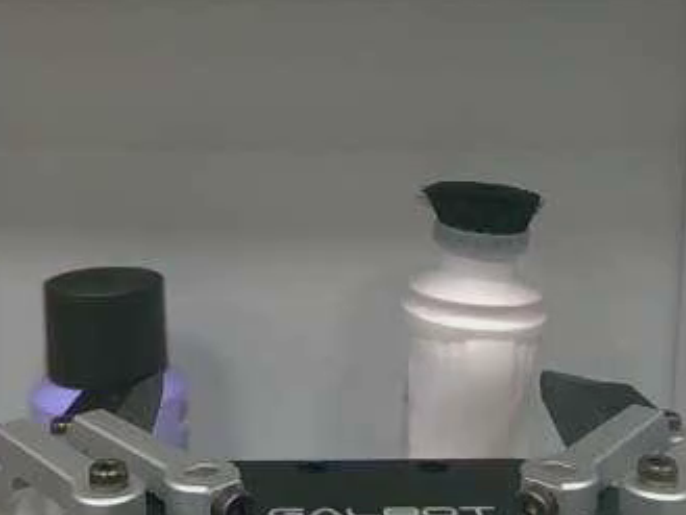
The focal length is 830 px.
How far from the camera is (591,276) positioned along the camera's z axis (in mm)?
269

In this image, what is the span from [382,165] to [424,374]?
76 mm

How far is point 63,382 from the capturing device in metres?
0.216

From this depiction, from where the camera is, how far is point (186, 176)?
0.260 meters

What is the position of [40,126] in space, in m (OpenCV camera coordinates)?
(-0.097, -0.042, 0.256)

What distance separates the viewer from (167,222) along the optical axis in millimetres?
263

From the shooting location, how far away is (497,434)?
21.1cm

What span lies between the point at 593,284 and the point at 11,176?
191mm

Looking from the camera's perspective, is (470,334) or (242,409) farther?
(242,409)

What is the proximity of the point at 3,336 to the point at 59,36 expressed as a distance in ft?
0.328

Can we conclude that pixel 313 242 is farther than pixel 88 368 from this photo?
Yes

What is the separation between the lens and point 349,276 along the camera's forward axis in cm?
26.8

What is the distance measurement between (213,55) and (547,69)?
105 millimetres

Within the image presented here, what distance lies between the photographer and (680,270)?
0.884ft

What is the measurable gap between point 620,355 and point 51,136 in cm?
19.8

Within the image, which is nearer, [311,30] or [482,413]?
[482,413]

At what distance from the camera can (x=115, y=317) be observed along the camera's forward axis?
21.6 centimetres

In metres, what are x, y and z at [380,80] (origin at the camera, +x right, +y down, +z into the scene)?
(0.011, -0.056, 0.256)

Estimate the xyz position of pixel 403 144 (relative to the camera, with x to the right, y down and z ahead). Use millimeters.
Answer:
(19, -36, 260)

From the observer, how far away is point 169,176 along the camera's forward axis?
260 millimetres
